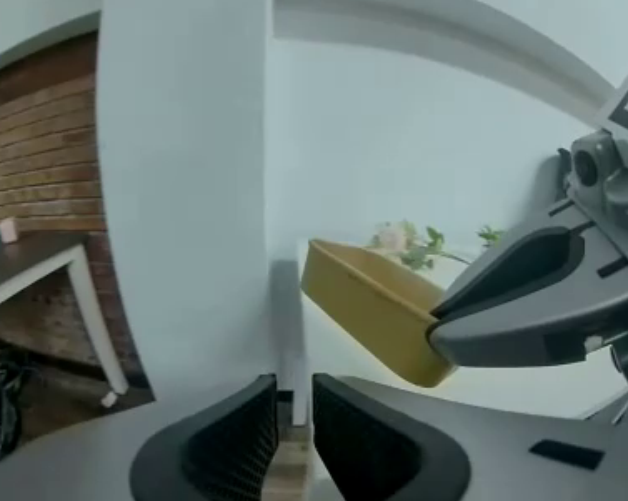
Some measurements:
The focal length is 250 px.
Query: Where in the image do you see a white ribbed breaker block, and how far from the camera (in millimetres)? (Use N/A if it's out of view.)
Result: N/A
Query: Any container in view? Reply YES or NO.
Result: YES.
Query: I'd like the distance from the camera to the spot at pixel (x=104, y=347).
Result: 790 millimetres.
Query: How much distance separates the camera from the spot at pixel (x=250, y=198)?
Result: 541 millimetres.
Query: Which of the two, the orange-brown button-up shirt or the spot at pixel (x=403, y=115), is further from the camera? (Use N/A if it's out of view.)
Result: N/A
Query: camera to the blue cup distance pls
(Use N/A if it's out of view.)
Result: N/A
